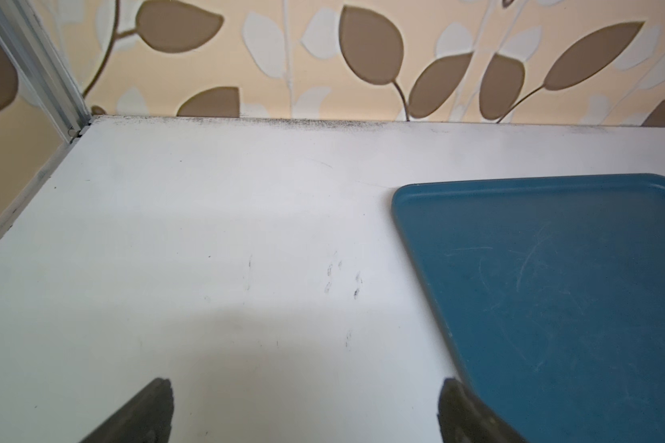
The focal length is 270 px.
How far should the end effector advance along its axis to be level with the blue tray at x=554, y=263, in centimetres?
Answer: 14.9 centimetres ahead.
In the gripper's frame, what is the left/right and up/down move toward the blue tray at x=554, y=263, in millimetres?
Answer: Go 230 millimetres right and 43 millimetres down.
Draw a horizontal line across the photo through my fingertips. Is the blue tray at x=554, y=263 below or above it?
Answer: In the photo, the blue tray at x=554, y=263 is above the fingertips.
